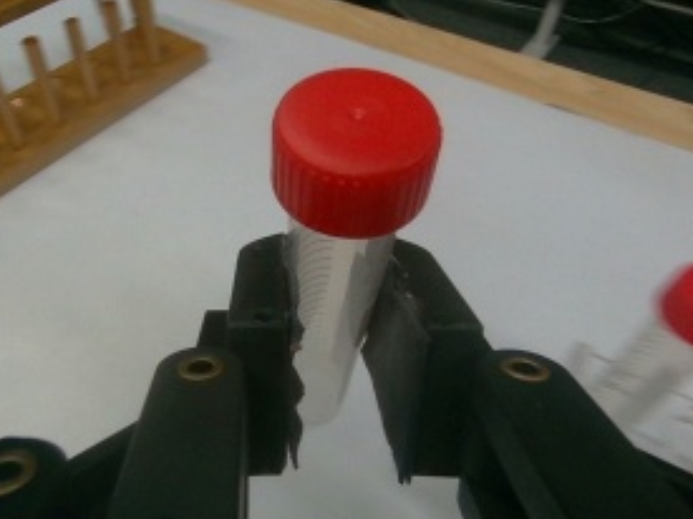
Input: Estimate how far point x=681, y=21 lies from point x=64, y=1 in the physical scene. I need it in cm. Digits only.
Output: 197.9
Input: Which would the camera see as farther away: point x=89, y=34 or point x=636, y=49?
Output: point x=636, y=49
Input: Can you tell how far point x=681, y=21 is from the camera in cm? Digits only.
Output: 186.2
Input: depth check: point x=253, y=497 vs point x=669, y=162, which is farther
Output: point x=669, y=162
Input: What distance separates point x=263, y=119 from the camera in cm? Digits only.
Output: 37.9
Input: In this image, is point x=64, y=1 over 90cm away from the camera? Yes or no?
Output: No.
